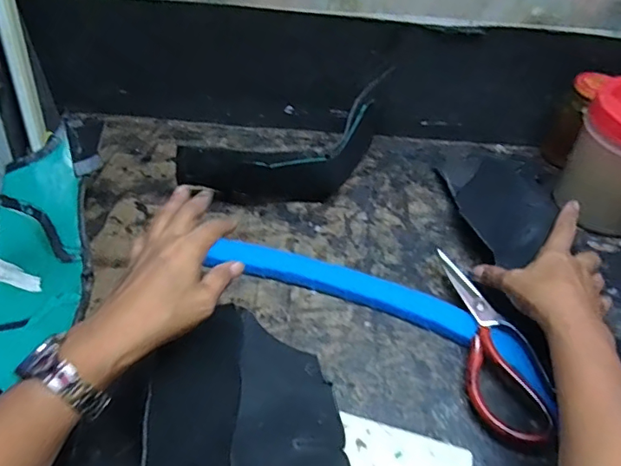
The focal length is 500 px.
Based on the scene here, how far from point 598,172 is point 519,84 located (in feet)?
0.591

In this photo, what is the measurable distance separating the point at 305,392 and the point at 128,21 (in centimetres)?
56.3

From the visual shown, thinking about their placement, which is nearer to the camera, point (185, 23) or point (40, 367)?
point (40, 367)

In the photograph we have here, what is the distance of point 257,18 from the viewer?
0.678 meters

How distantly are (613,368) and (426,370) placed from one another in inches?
6.18

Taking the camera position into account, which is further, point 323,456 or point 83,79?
point 83,79

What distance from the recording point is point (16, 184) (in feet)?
1.564

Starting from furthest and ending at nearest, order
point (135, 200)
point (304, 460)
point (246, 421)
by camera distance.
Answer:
point (135, 200) > point (246, 421) > point (304, 460)

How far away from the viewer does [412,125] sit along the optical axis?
2.373ft

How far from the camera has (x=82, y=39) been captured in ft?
2.268

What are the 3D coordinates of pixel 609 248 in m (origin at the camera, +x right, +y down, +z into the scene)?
(0.337, 0.017, 0.583)

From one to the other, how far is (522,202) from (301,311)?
26.1 centimetres

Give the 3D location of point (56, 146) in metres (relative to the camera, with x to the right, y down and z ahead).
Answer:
(-0.271, -0.092, 0.517)

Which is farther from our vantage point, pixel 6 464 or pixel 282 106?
pixel 282 106

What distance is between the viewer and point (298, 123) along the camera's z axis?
0.754 metres

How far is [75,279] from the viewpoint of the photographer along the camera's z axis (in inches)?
19.69

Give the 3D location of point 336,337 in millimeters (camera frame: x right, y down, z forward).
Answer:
(24, 101, 487)

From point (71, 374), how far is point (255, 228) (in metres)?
0.302

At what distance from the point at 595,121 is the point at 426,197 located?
7.58 inches

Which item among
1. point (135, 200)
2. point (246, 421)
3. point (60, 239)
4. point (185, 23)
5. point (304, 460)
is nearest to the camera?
point (304, 460)

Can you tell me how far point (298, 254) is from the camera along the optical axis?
0.554 meters

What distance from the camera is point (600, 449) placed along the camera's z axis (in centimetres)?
29.8

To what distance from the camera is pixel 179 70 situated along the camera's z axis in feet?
2.395
